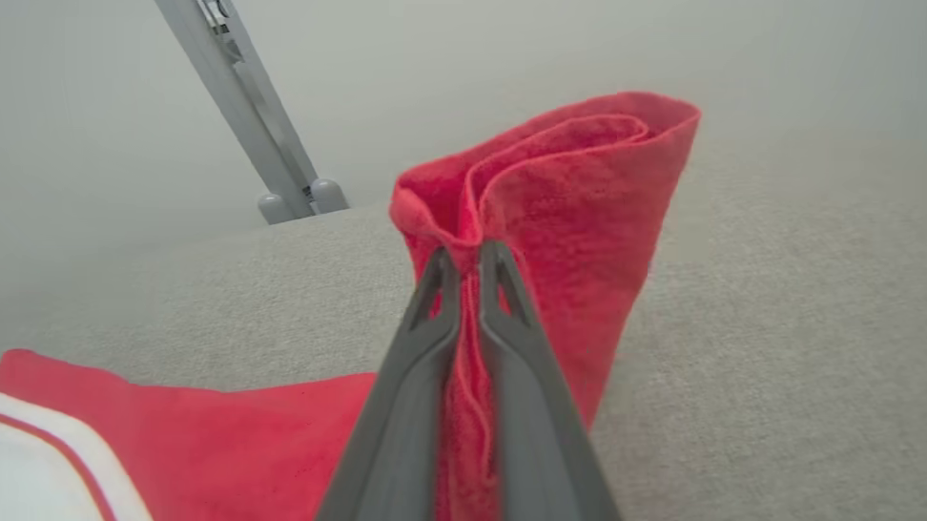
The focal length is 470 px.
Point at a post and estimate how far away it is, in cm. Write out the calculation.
Pixel: (188, 7)
Edges: (175, 36), (234, 5)
Apparent span = sqrt((234 - 175)^2 + (36 - 5)^2) = 67 px
Physical span: about 7.7 cm
Distance from the camera = focal length * physical span / apparent span = 470 * 7.7 / 67 = 54.0 cm
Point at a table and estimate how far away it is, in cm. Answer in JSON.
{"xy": [808, 311], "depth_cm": 21.0}
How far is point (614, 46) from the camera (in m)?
0.539
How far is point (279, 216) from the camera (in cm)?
66.2
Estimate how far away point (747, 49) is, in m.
0.541
